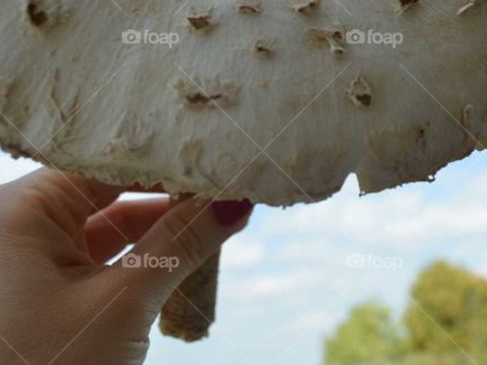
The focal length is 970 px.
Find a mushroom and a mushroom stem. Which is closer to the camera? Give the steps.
Mushroom: at (218, 2), depth ≈ 29.9 cm
Mushroom stem: at (193, 303), depth ≈ 41.9 cm
Depths: 29.9 < 41.9
Closer to the camera: mushroom
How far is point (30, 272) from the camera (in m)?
0.347
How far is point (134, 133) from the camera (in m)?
0.282
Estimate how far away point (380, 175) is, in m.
0.290
